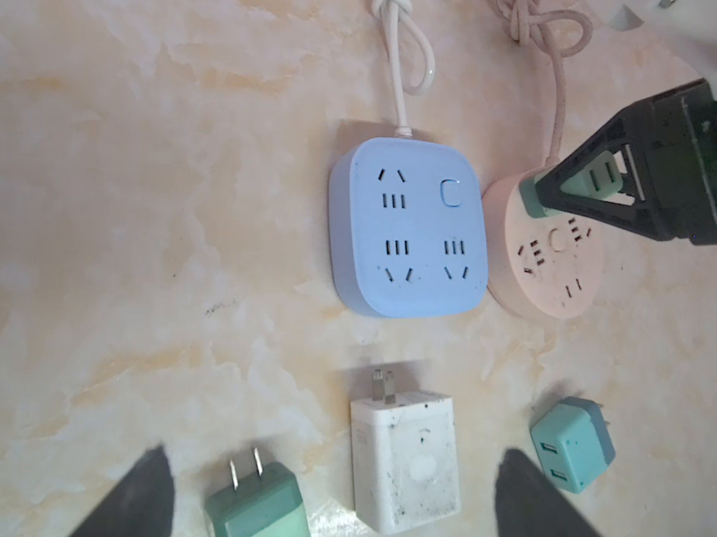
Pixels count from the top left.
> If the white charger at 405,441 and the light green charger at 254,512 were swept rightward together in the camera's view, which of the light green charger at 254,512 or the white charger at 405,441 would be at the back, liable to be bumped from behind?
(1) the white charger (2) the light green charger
2
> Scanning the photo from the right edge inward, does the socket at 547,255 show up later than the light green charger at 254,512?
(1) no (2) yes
1
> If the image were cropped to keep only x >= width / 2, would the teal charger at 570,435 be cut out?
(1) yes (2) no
2
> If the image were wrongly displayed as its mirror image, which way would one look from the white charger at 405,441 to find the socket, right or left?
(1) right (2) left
2
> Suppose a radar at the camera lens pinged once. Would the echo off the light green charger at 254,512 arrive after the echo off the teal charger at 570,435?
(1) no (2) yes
1
